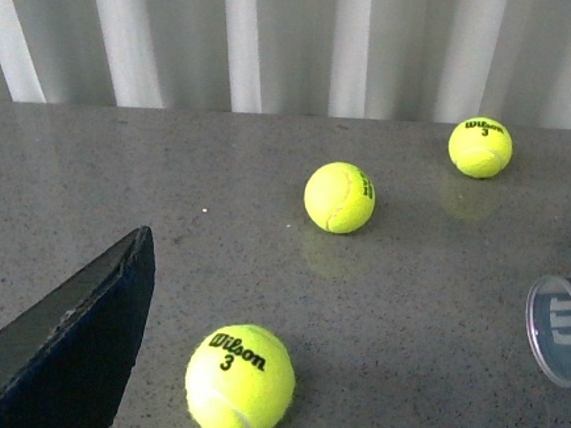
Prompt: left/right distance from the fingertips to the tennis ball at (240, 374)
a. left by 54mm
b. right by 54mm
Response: a

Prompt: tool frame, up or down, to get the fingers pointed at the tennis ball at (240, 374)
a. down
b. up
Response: a

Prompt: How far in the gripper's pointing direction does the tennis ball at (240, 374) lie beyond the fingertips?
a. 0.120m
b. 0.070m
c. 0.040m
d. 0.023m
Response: a

